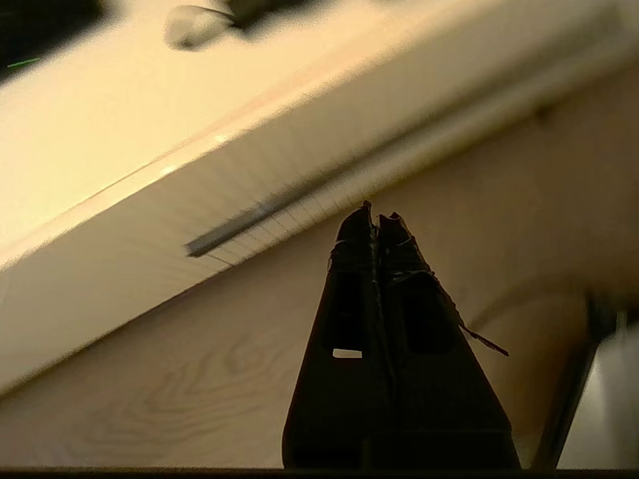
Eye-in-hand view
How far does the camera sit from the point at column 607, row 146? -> 37.5 inches
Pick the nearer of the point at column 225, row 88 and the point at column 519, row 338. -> the point at column 225, row 88
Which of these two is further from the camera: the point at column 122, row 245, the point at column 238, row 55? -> the point at column 122, row 245
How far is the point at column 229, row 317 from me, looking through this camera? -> 40.3 inches
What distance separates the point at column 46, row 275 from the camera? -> 25.5 inches
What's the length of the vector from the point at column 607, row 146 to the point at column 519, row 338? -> 18.9 inches
